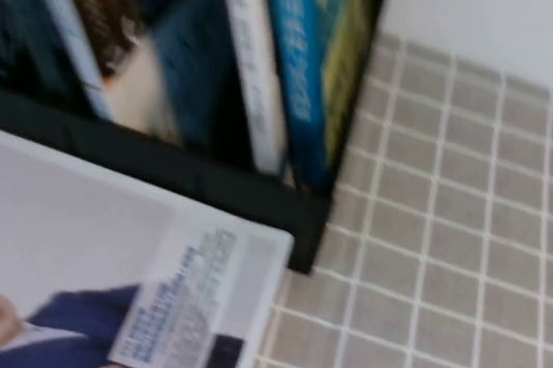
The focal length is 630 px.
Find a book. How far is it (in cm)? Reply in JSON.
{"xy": [247, 8], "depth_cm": 30.8}
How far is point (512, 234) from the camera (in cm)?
52.1
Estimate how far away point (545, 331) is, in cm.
48.4
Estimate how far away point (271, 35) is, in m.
0.344
